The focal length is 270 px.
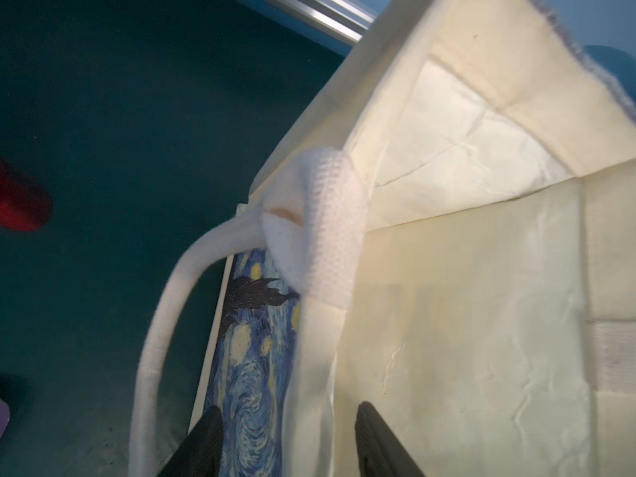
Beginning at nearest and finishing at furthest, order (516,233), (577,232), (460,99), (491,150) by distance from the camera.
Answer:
(460,99)
(491,150)
(577,232)
(516,233)

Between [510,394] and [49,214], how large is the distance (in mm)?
415

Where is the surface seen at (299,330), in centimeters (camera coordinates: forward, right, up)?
(6.6, -0.5, -2.2)

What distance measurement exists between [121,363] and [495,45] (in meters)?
0.349

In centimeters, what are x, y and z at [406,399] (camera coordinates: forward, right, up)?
(25.4, 8.3, -14.3)

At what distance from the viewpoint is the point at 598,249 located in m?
0.160

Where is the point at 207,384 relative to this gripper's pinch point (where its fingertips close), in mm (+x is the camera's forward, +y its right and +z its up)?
(181, -111, -94)

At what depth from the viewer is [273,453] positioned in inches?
2.65

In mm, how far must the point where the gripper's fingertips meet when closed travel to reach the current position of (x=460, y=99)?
123

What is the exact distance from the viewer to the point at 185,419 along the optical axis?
0.888 feet

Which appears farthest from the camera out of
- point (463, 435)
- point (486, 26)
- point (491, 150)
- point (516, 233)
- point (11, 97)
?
point (11, 97)

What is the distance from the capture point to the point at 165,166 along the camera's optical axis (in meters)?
0.292

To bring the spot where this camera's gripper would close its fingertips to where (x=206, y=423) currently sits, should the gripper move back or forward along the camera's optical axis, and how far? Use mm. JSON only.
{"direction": "back", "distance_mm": 23}

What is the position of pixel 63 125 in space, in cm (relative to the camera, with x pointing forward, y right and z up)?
(25.0, -25.9, 10.8)

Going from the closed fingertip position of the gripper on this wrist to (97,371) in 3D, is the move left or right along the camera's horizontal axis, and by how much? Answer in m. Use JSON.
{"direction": "left", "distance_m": 0.211}

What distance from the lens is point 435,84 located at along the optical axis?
0.104 m

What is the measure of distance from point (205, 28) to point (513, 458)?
49.3 centimetres

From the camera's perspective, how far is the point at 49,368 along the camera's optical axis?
0.221 m

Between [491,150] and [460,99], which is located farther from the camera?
[491,150]

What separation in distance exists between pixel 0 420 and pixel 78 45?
1.130ft

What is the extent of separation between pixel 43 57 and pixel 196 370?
1.123 feet

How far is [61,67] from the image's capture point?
25.6cm

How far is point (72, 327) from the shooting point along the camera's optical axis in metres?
0.233

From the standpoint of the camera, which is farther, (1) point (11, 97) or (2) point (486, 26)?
(1) point (11, 97)

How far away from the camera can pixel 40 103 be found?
0.244m

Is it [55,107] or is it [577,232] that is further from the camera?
[55,107]

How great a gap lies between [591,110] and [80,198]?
0.367 metres
